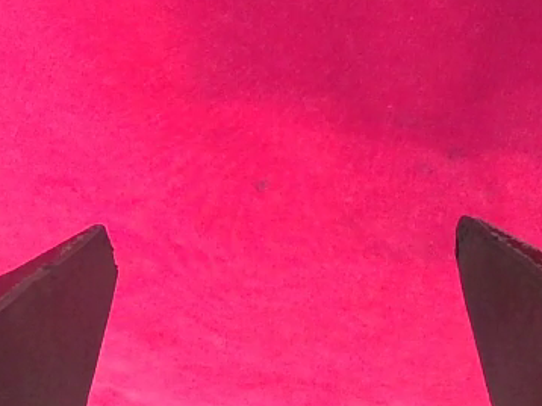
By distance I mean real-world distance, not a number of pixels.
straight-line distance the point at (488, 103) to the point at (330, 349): 107 mm.
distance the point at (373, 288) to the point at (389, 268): 10 mm.
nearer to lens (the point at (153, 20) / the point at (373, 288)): The point at (153, 20).
